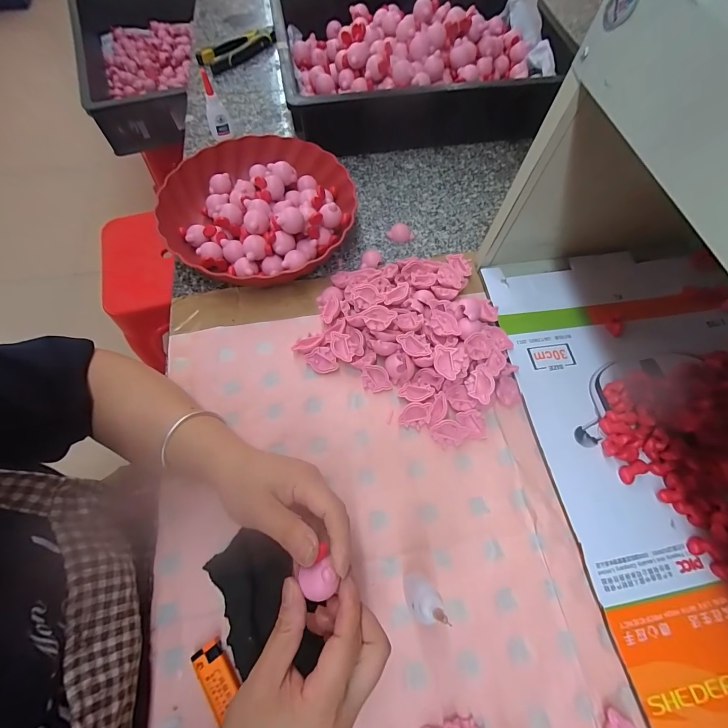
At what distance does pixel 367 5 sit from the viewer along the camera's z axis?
1.843 feet

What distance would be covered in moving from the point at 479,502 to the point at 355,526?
12.1 centimetres

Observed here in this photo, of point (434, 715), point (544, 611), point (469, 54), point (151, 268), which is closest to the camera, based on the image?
point (434, 715)

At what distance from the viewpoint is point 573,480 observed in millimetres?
333

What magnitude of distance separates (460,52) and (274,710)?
717mm

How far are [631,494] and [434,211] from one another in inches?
16.17

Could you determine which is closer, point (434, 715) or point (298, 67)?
point (434, 715)

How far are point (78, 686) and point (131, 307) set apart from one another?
655 millimetres

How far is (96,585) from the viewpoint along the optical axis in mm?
244

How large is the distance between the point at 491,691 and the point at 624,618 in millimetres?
126

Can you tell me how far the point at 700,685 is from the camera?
0.270 metres

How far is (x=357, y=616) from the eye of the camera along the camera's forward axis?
227mm

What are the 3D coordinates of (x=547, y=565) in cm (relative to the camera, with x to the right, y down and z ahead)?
(16.6, 18.2, 31.4)

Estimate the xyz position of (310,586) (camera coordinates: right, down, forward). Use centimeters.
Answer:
(-3.5, 14.7, 22.8)

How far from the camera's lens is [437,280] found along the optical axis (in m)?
0.407

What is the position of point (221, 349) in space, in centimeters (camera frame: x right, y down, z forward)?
(-16.0, -1.6, 38.8)

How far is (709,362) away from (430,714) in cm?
44.6

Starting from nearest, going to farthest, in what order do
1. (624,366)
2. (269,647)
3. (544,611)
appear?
(269,647)
(544,611)
(624,366)

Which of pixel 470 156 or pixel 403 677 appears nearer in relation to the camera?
pixel 403 677

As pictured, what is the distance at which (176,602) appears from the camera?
290 mm

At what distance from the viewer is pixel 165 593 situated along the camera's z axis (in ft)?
0.955

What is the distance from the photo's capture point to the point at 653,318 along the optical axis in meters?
0.412
